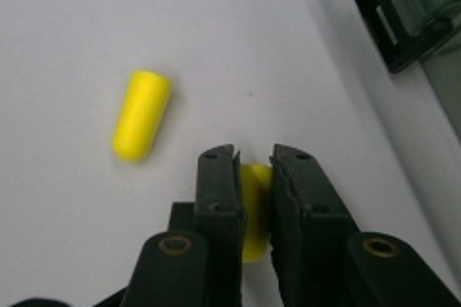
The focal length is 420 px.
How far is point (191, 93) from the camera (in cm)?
12.5
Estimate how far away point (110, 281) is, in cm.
11.3
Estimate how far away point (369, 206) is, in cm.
11.5
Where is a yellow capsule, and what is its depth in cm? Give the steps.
Pixel: (146, 93)
Opposite edges: (126, 160), (155, 72)
Apparent size = √((155 − 126)² + (160 − 72)²) = 93 px
Real size ≈ 2.5 cm
Depth = focal length × real size / apparent size = 420 × 2.5 / 93 = 11.3 cm
